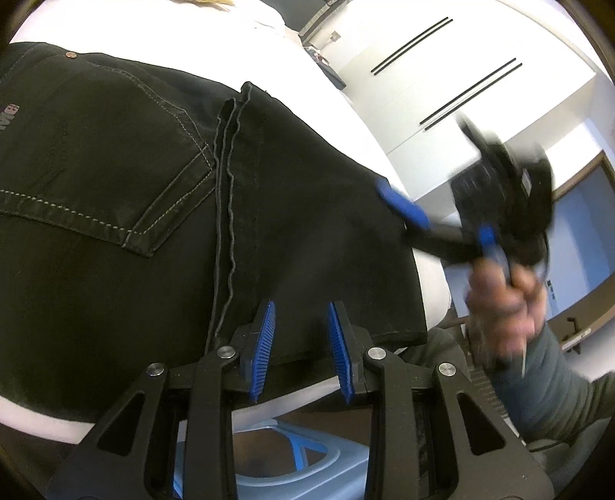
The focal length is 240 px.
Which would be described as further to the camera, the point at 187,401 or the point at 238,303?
the point at 238,303

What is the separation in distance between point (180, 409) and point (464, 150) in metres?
2.10

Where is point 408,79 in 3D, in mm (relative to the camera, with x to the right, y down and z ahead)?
(1020, -1688, 1635)

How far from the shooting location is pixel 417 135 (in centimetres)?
167.5

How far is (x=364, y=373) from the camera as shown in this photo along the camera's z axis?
0.239ft

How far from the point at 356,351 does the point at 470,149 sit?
2038 mm

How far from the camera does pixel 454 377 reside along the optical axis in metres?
0.06

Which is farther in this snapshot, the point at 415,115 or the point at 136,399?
the point at 415,115

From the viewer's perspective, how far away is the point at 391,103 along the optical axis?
5.824 ft

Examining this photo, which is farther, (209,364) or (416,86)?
(416,86)

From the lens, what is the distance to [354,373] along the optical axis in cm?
7.2

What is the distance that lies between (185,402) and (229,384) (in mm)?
19

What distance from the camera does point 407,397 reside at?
5.5cm

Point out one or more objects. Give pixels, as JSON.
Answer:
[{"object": "light blue plastic stool", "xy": [292, 457]}, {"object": "white bed", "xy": [304, 76]}]

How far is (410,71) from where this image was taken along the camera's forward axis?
62.94 inches

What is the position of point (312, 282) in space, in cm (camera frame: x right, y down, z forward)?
(0.7, 1.7, 15.1)

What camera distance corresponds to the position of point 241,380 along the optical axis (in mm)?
68

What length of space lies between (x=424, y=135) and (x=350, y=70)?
112.0 cm
